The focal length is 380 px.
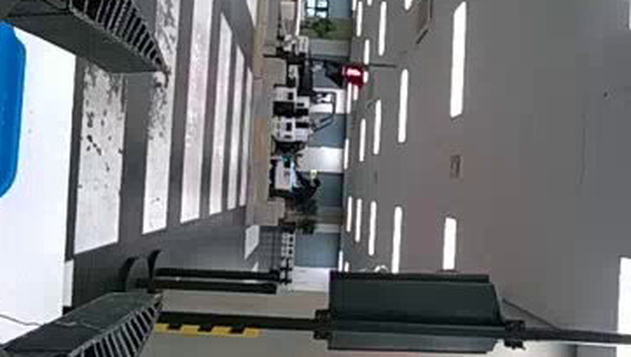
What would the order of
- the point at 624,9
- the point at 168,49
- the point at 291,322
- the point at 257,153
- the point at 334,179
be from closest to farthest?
the point at 291,322, the point at 624,9, the point at 168,49, the point at 257,153, the point at 334,179

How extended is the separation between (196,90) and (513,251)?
2.967 meters

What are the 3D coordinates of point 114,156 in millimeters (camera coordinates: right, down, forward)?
(-1074, -117, 1978)

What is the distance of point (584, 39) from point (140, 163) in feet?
9.310

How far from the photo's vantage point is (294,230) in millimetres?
13424

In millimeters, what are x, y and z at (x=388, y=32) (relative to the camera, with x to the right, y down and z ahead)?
(1546, -3090, 8059)

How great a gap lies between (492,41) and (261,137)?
170.90 inches

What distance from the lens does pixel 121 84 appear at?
2.023m

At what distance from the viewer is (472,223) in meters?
3.757

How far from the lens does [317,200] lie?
13404 mm

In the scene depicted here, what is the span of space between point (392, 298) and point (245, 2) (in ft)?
16.120

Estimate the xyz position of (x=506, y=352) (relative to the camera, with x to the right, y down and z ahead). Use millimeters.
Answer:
(1131, 1036, 2257)

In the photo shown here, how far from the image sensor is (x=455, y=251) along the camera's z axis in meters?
4.113

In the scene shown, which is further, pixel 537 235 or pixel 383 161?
pixel 383 161

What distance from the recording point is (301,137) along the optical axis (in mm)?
9748

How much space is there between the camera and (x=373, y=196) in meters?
8.679

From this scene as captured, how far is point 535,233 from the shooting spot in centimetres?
274.4

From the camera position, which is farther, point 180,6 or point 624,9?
point 180,6

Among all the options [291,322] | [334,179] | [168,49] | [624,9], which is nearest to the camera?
[291,322]

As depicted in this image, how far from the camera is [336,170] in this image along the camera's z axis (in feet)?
43.842

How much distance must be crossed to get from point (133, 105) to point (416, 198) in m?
4.297

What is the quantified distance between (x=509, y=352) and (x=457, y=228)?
1.964 meters

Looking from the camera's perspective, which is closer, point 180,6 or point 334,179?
point 180,6
